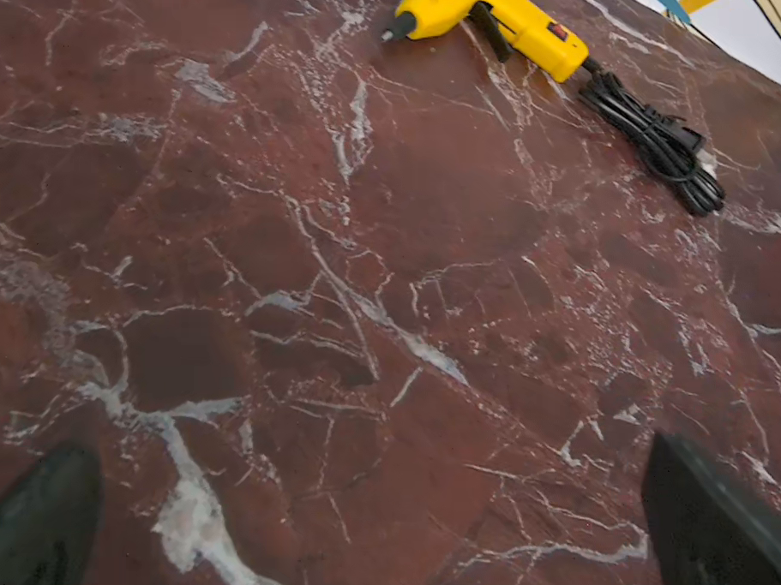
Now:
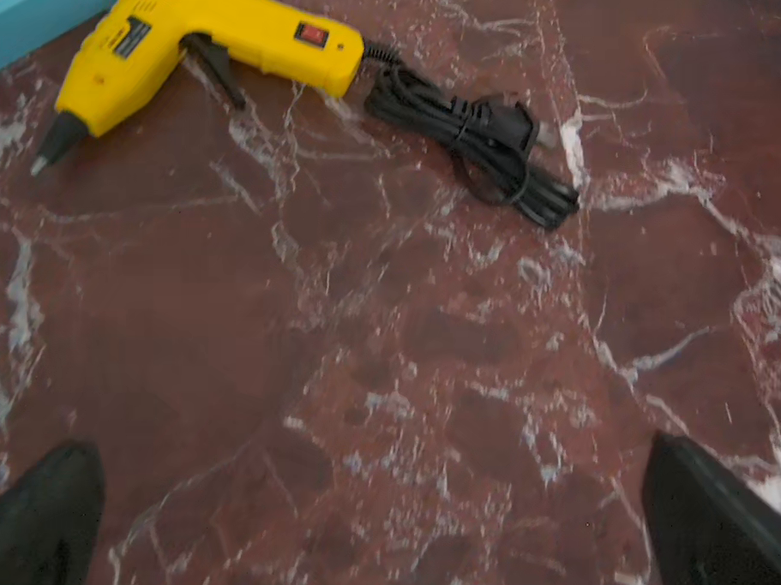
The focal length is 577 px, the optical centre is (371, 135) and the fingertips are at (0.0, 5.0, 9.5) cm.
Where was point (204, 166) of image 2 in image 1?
[472, 87]
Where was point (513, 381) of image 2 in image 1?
[672, 300]
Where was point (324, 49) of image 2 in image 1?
[564, 43]
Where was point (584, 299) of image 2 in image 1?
[719, 271]
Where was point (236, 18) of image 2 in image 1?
[511, 3]
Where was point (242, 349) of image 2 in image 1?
[495, 202]
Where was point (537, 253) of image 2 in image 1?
[688, 230]
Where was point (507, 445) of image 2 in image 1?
[669, 338]
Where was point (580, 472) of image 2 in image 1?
[718, 376]
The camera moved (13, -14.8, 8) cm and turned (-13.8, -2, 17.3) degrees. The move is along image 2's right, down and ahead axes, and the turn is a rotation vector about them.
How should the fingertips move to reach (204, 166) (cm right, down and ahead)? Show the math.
In image 1: (472, 87)
Lens distortion: small
Corrected for the turn = (472, 87) rotated by (13.8, 2, -17.3) degrees = (457, -91)
Parallax in y = -91 − 166 = -257 px
Pixels from centre = -91 − 135 = -226 px
Depth = (focal length × move down − pixels from centre × move ahead) ÷ parallax = (577 × (-14.8) − (-226) × 8) ÷ (-257) = (-8539.6 − (-1808)) ÷ (-257) = -6731.6 ÷ (-257) = 26.2 cm
Right of the camera = (x − centre x) × depth ÷ focal length = (204 − 371) × 26.2 ÷ 577 = -7.6 cm
Down from the camera = (y − centre y) × depth ÷ focal length = (166 − 135) × 26.2 ÷ 577 = 1.4 cm
Offset = (right, down, depth) − fingertips = (-7.6, 1.4, 26.2) − (0.0, 5.0, 9.5) = (-7.6, -3.6, 16.7) cm
Would closing now pinch that exact spot? no
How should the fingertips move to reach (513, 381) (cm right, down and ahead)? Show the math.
In image 1: (672, 300)
Lens distortion: small
Corrected for the turn = (672, 300) rotated by (13.8, 2, -17.3) degrees = (706, 62)
Parallax in y = 62 − 381 = -319 px
Pixels from centre = 62 − 135 = -73 px
Depth = (focal length × move down − pixels from centre × move ahead) ÷ parallax = (577 × (-14.8) − (-73) × 8) ÷ (-319) = (-8539.6 − (-584)) ÷ (-319) = -7955.6 ÷ (-319) = 24.9 cm
Right of the camera ≈ 6.1 cm
Down from the camera ≈ 10.0 cm
Offset = (right, down, depth) − fingertips = (6.1, 10.0, 24.9) − (0.0, 5.0, 9.5) = (6.1, 5.0, 15.4) cm
Would closing now pinch that exact spot? no
